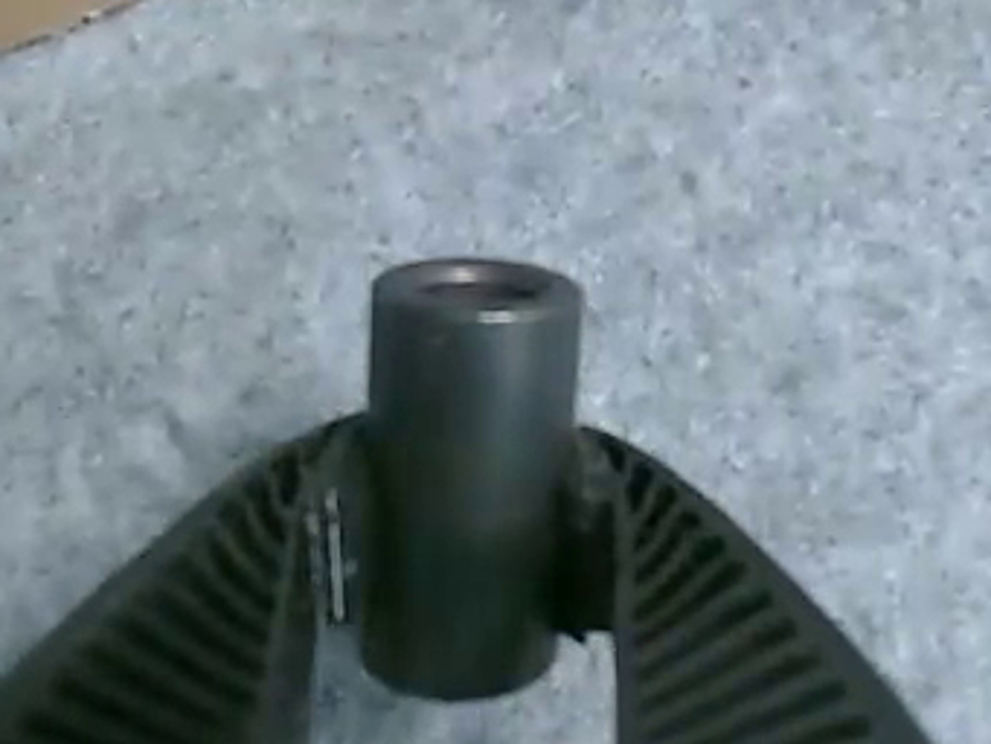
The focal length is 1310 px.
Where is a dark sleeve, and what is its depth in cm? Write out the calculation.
Pixel: (466, 443)
Edge pixels: (467, 699), (475, 260)
Size in pixels = sqrt((475 - 467)^2 + (699 - 260)^2) = 439 px
Real size: about 4.0 cm
Depth = focal length * real size / size in pixels = 1310 * 4.0 / 439 = 11.9 cm
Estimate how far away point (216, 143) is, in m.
0.190
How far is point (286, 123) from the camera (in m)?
0.190
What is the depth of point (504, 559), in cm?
11.7
